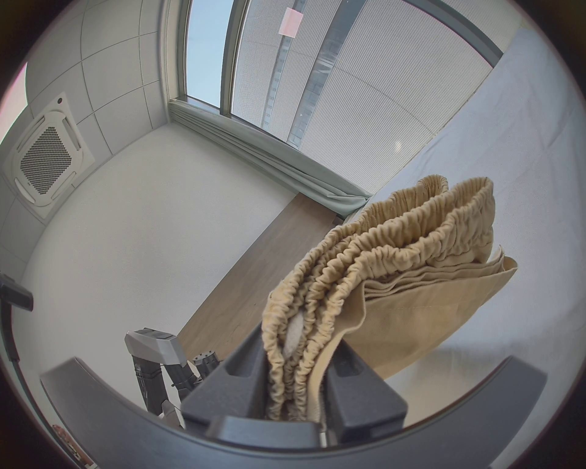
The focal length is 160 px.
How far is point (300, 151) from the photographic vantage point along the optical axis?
1149 mm

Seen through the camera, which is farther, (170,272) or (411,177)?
(170,272)

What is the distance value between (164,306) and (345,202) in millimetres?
1431

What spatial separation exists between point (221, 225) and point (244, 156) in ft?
2.24

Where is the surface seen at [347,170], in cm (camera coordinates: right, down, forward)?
(42.7, -50.0, 112.8)

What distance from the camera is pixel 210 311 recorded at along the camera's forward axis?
2.678 feet

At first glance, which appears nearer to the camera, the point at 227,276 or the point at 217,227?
the point at 227,276

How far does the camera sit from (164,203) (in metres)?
1.04

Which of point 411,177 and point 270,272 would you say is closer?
point 411,177

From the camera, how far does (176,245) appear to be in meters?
0.94

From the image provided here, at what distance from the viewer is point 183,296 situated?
2.691ft

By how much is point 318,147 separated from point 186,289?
4.478ft

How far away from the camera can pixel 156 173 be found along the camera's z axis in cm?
112.9

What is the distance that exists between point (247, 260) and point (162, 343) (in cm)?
76.8

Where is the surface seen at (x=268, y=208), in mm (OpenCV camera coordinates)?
(-193, -225, 1274)

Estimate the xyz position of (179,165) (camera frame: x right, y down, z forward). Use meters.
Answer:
(-1.060, -0.659, 1.230)

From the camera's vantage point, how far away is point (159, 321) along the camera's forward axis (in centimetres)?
70.0

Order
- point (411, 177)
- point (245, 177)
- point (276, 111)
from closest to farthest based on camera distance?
point (411, 177) < point (276, 111) < point (245, 177)

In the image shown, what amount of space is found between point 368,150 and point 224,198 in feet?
3.74

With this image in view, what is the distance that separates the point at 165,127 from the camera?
1.42 metres

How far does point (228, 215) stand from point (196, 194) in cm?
35.2

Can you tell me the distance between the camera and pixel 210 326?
778 mm

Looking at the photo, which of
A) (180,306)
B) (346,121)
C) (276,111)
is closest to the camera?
(180,306)
